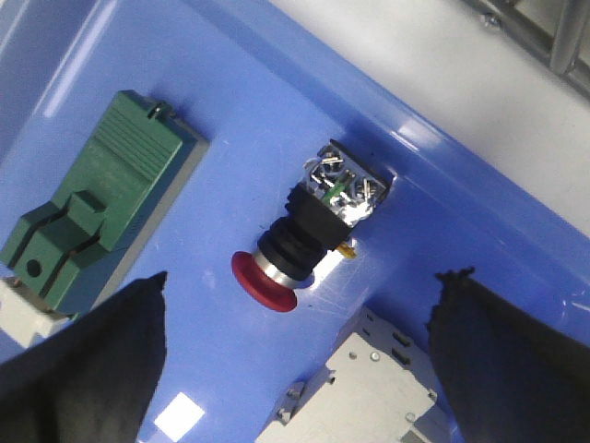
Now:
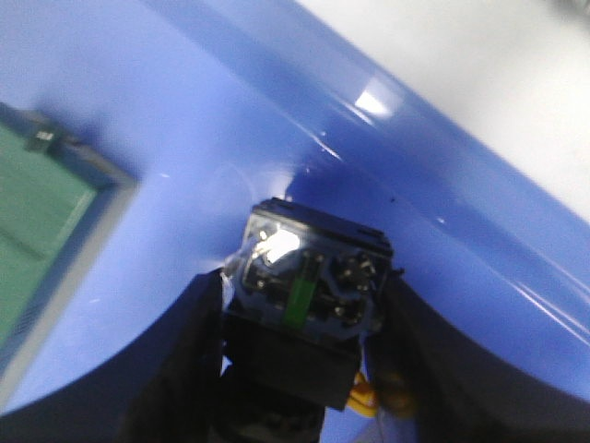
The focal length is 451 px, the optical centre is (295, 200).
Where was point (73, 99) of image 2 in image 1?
[173, 90]
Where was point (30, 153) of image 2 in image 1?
[149, 119]
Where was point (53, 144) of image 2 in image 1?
[162, 115]
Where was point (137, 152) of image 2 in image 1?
[209, 125]
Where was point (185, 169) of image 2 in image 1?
[238, 137]
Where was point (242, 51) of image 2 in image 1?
[275, 60]
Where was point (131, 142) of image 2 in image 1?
[206, 118]
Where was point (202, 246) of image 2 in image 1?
[246, 188]
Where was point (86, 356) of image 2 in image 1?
[169, 258]
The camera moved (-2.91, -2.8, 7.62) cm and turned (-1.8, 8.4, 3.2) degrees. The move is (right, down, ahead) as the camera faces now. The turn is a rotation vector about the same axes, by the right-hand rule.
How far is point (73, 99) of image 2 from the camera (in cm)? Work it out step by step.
Same point in image 1: (173, 90)
Lens distortion: small
Without the rotation = (173, 90) rotated by (1.8, -8.4, -3.2) degrees = (90, 78)
Shift in y = 78 − 99 = -21 px
Pixels from centre = 78 − 200 = -122 px
Depth = (focal length × move down − pixels from centre × move ahead) ÷ shift = (451 × (-2.8) − (-122) × 7.62) ÷ (-21) = (-1262.8 − (-929.64)) ÷ (-21) = -333.16 ÷ (-21) = 15.9 cm
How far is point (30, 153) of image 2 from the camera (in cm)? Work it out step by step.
Same point in image 1: (149, 119)
Lens distortion: small
Without the rotation = (149, 119) rotated by (1.8, -8.4, -3.2) degrees = (65, 110)
Shift in y = 110 − 153 = -43 px
Pixels from centre = 110 − 200 = -90 px
Depth = (focal length × move down − pixels from centre × move ahead) ÷ shift = (451 × (-2.8) − (-90) × 7.62) ÷ (-43) = (-1262.8 − (-685.8)) ÷ (-43) = -577 ÷ (-43) = 13.4 cm
